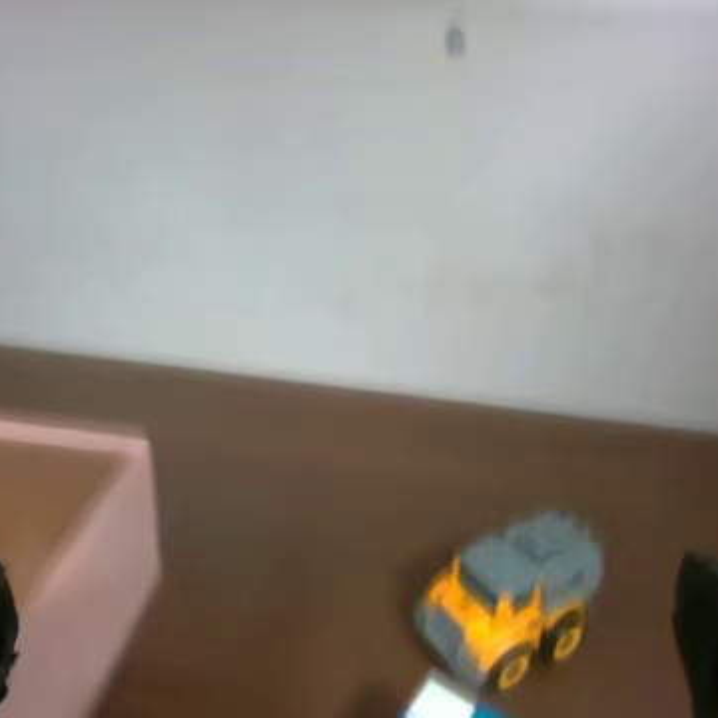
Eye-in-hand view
1. My fingers need to get to the yellow toy truck at <503, 607>. Left or right, up or down, forward or back, by how much each?
right 9.0 centimetres; down 18.5 centimetres; forward 17.8 centimetres
